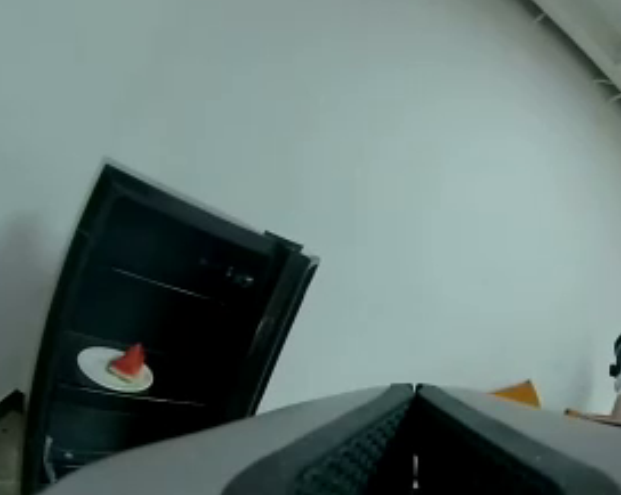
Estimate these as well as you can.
Input: which one closer to camera, the plate @ (110, 366) or the spot at pixel (311, 213)?
Output: The plate @ (110, 366)
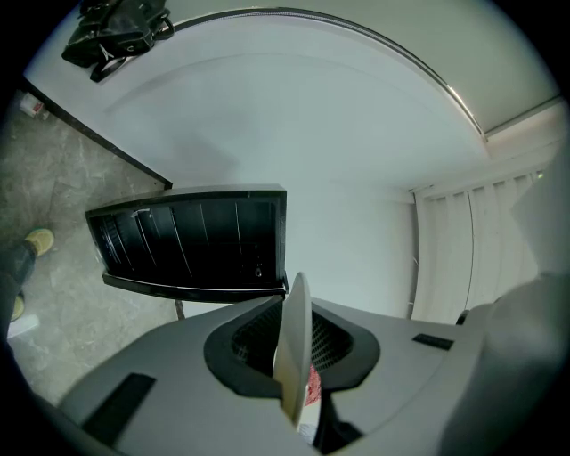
Input: which one closer to camera, the spot at pixel (373, 139) or the spot at pixel (273, 170)?
Output: The spot at pixel (373, 139)
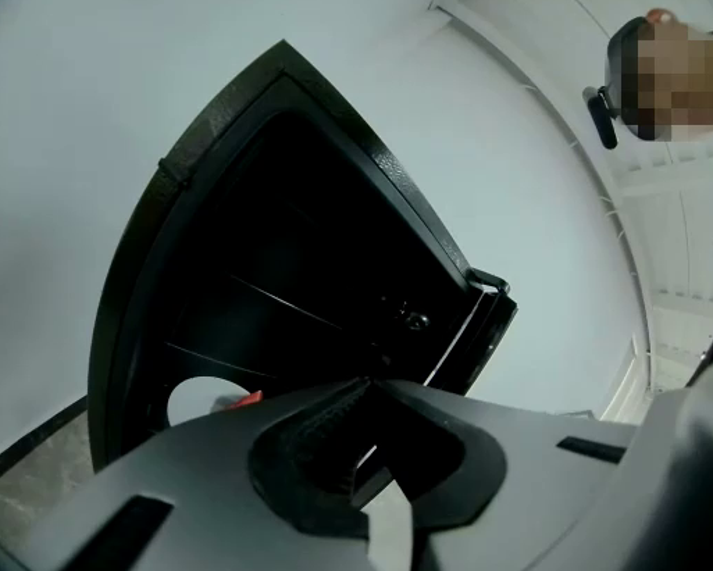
Input: which one closer to camera, the spot at pixel (427, 242) or the spot at pixel (327, 111)?
Output: The spot at pixel (327, 111)
